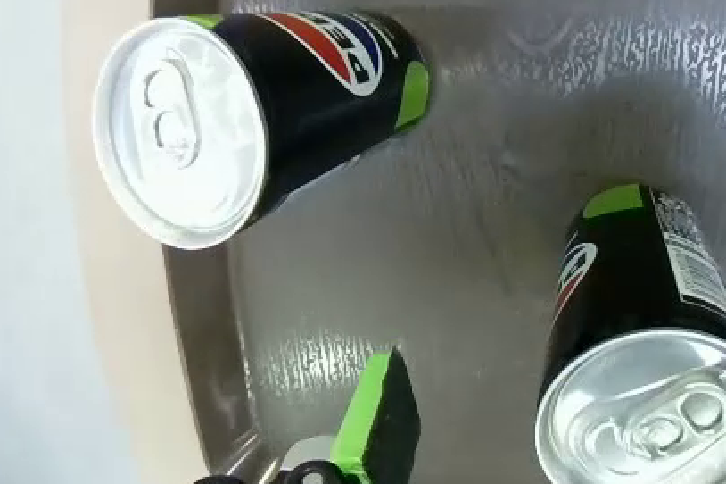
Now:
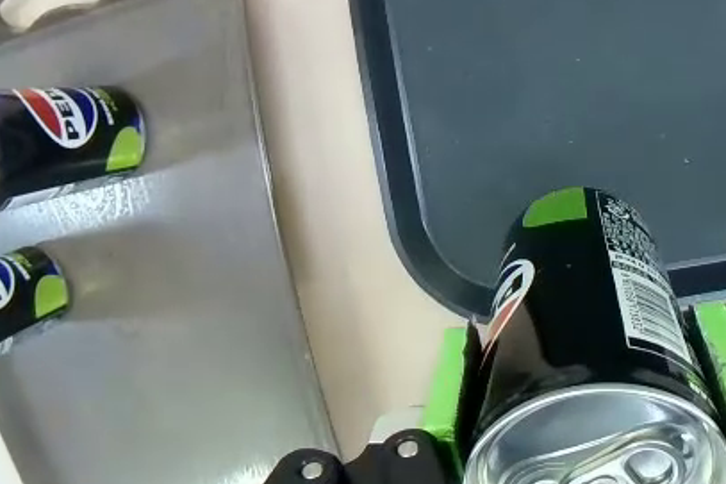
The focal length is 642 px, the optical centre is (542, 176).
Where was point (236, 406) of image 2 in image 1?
hidden
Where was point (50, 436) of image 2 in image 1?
[265, 326]
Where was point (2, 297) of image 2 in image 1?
[370, 80]
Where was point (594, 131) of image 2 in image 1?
out of view
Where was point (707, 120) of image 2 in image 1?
out of view
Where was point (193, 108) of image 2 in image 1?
out of view
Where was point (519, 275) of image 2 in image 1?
moved
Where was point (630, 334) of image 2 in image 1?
on the gripper
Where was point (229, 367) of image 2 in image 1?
hidden
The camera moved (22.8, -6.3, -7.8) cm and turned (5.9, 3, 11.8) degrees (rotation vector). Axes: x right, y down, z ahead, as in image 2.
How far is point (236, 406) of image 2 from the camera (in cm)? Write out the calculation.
Same point in image 1: hidden, so can't triangulate
Estimated depth ≈ 32.3 cm
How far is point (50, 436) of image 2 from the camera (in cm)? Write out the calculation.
Same point in image 1: (265, 326)
Lens distortion: too large to triangulate
Estimated depth ≈ 33.7 cm
